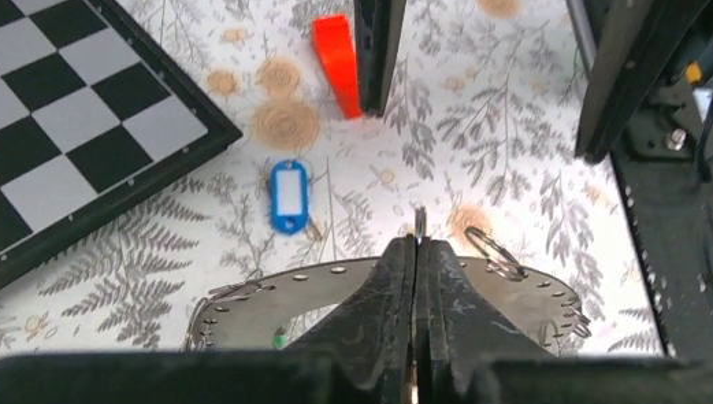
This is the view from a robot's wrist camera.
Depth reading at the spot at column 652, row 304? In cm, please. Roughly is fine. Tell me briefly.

Around 37 centimetres.

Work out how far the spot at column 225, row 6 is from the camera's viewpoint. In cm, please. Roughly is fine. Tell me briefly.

The depth is 45 centimetres.

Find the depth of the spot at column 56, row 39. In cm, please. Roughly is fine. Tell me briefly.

Its depth is about 40 centimetres.

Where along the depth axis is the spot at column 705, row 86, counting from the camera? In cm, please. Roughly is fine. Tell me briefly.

47 centimetres.

